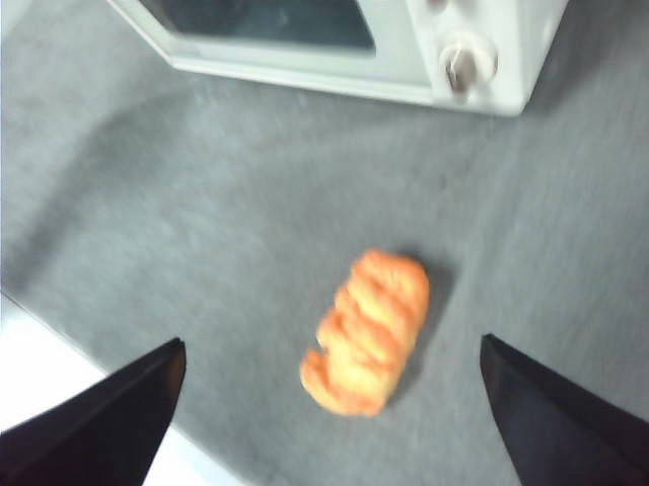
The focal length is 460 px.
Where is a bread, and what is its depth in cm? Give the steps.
Pixel: (366, 336)
Opposite edges: (331, 410), (405, 257)
Size in the image = √((405 - 331)² + (410 - 257)²) = 170 px
Physical size ≈ 10.8 cm
Depth = focal length × physical size / size in the image = 460 × 10.8 / 170 = 29.2 cm
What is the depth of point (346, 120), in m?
0.40
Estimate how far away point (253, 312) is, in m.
0.36
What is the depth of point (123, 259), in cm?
44.0
